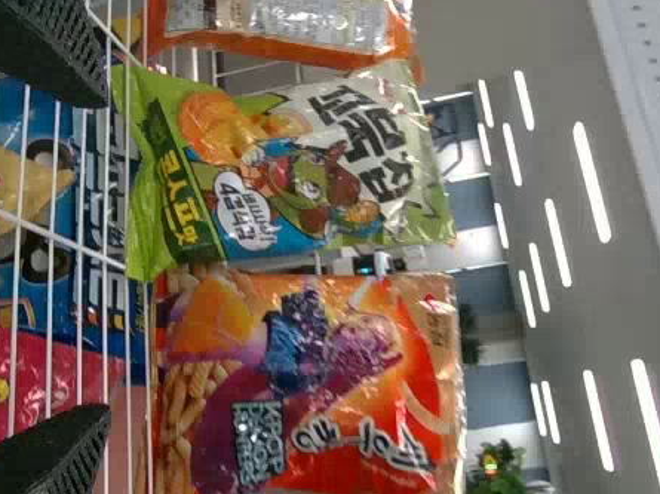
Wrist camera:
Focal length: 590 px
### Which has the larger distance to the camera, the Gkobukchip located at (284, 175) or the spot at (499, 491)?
The farther one is the spot at (499, 491).

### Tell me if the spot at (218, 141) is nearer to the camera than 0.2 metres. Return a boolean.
false

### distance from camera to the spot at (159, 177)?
Around 39.8 centimetres.

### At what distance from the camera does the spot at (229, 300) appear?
It's about 38.4 centimetres away.

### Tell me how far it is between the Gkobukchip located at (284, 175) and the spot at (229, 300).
About 9.6 centimetres, straight-line.

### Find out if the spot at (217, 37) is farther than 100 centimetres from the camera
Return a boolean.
false

